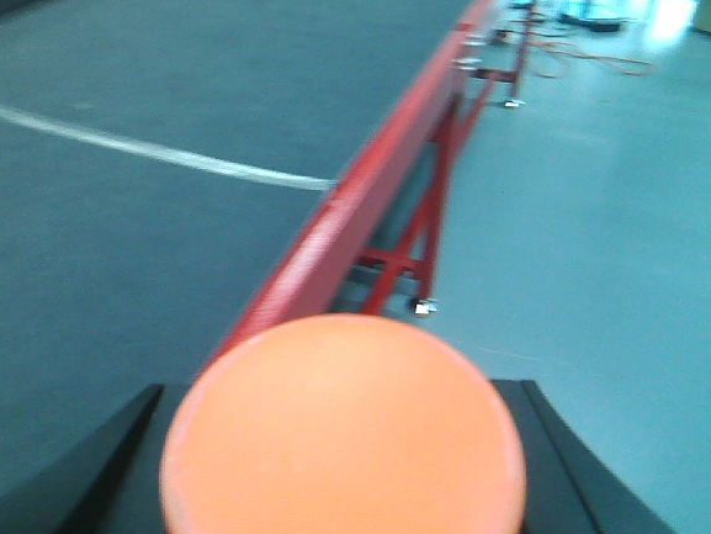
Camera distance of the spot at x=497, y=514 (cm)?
7.8 cm
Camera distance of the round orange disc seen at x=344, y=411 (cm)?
9.0 cm
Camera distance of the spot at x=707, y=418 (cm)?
188.6 cm
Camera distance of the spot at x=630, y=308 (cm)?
225.5 cm
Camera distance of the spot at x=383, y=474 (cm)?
8.1 cm
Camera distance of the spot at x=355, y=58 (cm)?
92.9 cm
